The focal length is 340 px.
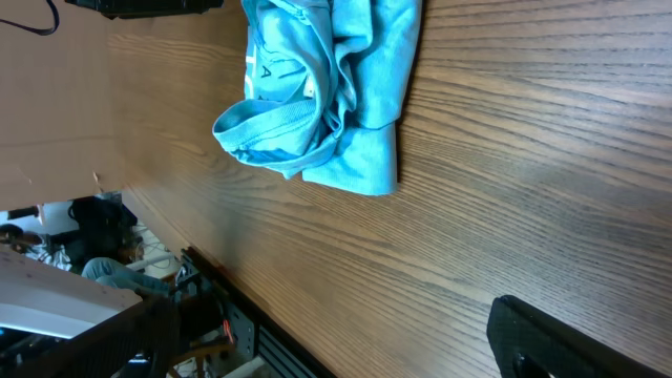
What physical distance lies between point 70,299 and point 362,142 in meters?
0.344

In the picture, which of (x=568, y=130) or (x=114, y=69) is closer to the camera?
(x=568, y=130)

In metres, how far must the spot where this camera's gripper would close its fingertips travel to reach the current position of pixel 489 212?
0.206

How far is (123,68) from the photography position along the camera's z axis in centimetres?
74.8

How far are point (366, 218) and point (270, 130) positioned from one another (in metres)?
0.132

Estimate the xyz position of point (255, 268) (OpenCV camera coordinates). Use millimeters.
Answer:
(-115, 120, 507)

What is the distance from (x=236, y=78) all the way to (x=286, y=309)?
0.322m

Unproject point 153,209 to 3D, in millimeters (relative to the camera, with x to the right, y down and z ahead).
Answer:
(-401, 49, 759)

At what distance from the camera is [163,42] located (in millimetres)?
593

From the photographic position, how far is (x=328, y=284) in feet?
1.317

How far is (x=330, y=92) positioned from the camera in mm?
269

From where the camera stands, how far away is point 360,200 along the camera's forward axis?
13.67 inches

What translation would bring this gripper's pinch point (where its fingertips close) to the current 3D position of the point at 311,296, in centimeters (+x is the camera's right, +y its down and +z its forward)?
(-2.7, 10.2, 33.3)

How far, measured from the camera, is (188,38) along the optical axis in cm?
53.0

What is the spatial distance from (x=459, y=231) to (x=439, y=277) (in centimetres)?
4.9

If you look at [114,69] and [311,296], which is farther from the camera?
[114,69]

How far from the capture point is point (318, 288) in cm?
41.5

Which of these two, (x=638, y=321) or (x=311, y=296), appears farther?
(x=311, y=296)

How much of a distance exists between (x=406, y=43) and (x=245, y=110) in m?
0.145

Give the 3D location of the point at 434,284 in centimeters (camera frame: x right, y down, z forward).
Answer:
(9.1, 8.6, 30.5)

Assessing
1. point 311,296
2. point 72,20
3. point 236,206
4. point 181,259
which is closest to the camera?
point 311,296

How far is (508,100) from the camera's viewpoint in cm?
23.9

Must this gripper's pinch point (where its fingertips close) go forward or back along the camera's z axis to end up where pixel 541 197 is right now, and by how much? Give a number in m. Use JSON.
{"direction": "forward", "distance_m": 0.140}

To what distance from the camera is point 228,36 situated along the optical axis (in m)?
0.456

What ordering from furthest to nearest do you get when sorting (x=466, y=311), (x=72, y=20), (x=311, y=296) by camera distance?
1. (x=72, y=20)
2. (x=311, y=296)
3. (x=466, y=311)

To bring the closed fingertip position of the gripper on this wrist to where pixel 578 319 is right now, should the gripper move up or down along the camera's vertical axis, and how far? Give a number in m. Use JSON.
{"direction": "down", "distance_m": 0.056}

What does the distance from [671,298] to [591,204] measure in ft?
0.216
